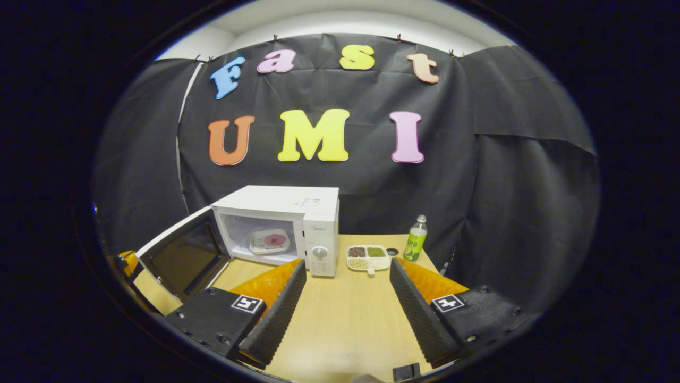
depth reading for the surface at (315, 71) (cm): 68.1
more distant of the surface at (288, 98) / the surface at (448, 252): surface at (448, 252)
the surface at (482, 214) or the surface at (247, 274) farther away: surface at (482, 214)
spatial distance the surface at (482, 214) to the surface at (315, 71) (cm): 131.0
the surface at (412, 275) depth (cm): 10.7
